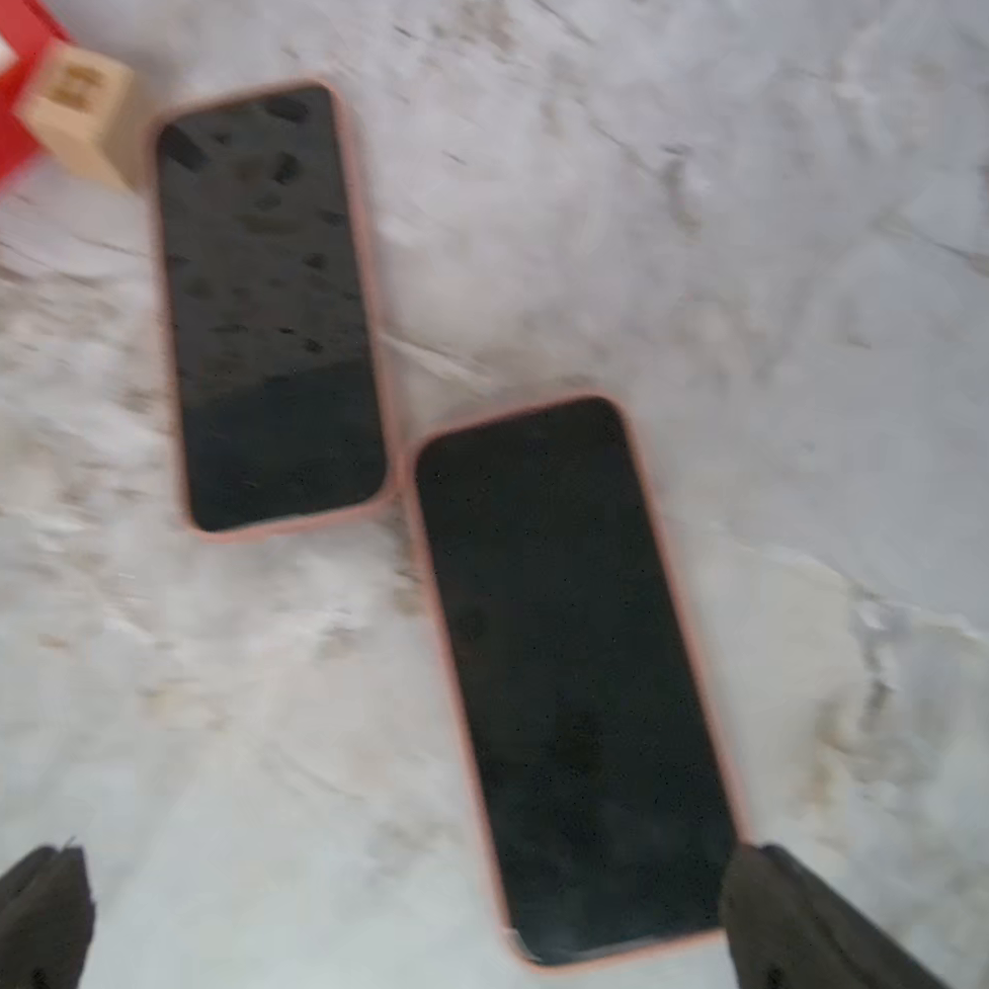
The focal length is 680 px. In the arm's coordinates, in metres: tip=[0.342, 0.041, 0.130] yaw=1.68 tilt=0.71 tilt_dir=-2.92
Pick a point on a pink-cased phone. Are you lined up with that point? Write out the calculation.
Pink-cased phone: at (368, 506)
Where the gripper would land, going straight down: (451, 767)
Offset right in the picture ≈ -0.025 m
Offset up in the picture ≈ 0.073 m
Picture right, in the arm's axes = (cos(yaw), sin(yaw)) = (cos(1.68), sin(1.68)) = (-0.109, 0.994)
Picture up, in the arm's axes = (-sin(yaw), cos(yaw)) = (-0.994, -0.109)
Move = offset right × picture right + offset up × picture up = -0.025 × (-0.109, 0.994) + 0.073 × (-0.994, -0.109) = (-0.070, -0.033) m
New position = tip + move = (0.342, 0.041) + (-0.070, -0.033) = (0.272, 0.008) m
Length of the move = √((-0.070)² + (-0.033)²) = 0.077 m
Lined up (within 0.02 m)? 0.077 ≥ 0.02, so no
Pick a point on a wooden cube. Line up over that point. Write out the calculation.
Wooden cube: at (85, 113)
Where the gripper would land, going straight down: (451, 767)
Offset right in the picture ≈ -0.119 m
Offset up in the picture ≈ 0.192 m
Picture right, in the arm's axes = (cos(yaw), sin(yaw)) = (cos(1.68), sin(1.68)) = (-0.109, 0.994)
Picture up, in the arm's axes = (-sin(yaw), cos(yaw)) = (-0.994, -0.109)
Move = offset right × picture right + offset up × picture up = -0.119 × (-0.109, 0.994) + 0.192 × (-0.994, -0.109) = (-0.178, -0.139) m
New position = tip + move = (0.342, 0.041) + (-0.178, -0.139) = (0.164, -0.098) m
Length of the move = √((-0.178)² + (-0.139)²) = 0.226 m
Lined up before the move (within 0.02 m)? 0.226 ≥ 0.02, so no
